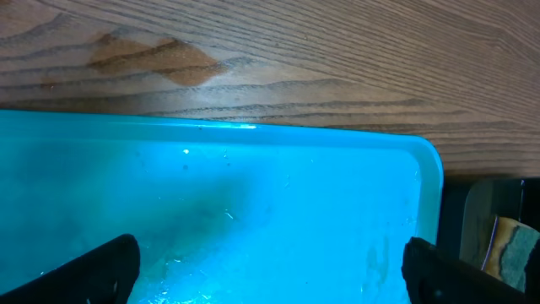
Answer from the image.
How much left-right adjustment before the fingers are lined up with the turquoise tray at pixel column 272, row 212? Give it in cm. Return JSON. Positive means right. Answer: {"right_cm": 0.2}
how far away is the turquoise tray from the camera in this shot
Give it in cm. Return JSON. Answer: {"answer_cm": 22.3}
